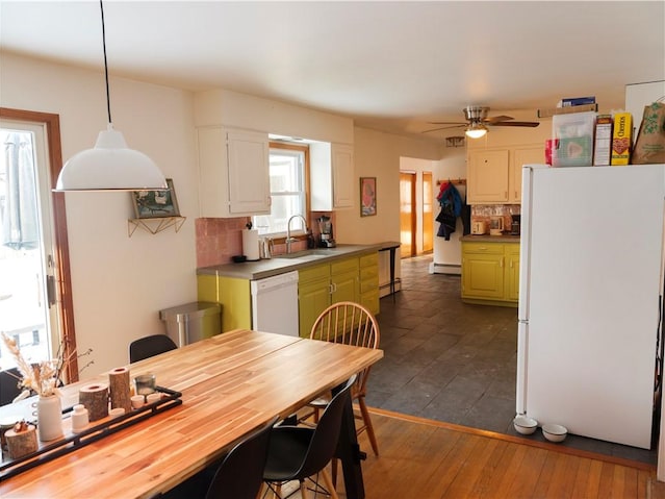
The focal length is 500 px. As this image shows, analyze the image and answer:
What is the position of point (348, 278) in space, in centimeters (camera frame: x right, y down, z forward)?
(17, 32, 548)

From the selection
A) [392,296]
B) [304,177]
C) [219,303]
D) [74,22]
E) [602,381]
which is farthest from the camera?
[392,296]

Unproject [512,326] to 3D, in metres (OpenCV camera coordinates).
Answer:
(2.02, 0.87, 5.67)

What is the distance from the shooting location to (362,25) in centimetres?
264

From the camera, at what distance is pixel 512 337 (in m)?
5.27

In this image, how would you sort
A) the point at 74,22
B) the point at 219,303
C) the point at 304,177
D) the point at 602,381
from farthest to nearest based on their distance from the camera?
the point at 304,177
the point at 219,303
the point at 602,381
the point at 74,22

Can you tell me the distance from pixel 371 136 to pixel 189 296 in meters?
3.70

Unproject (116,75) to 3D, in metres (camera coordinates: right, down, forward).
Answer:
(-1.54, -1.24, 3.59)

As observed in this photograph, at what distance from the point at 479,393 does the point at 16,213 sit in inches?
134

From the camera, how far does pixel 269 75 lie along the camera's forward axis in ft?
12.1

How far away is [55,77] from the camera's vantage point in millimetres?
3260

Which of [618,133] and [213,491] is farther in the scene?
[618,133]

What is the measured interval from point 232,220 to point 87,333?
1700 millimetres

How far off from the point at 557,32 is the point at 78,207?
320 cm

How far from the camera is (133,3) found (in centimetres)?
228

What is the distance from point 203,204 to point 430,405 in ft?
8.10

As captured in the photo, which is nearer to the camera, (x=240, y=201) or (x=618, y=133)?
(x=618, y=133)

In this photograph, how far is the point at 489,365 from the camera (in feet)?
14.5

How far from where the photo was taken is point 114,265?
368 centimetres

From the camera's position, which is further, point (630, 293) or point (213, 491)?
point (630, 293)

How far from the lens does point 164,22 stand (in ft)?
8.28

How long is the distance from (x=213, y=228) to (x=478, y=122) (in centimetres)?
291

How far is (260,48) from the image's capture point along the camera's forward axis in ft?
9.90
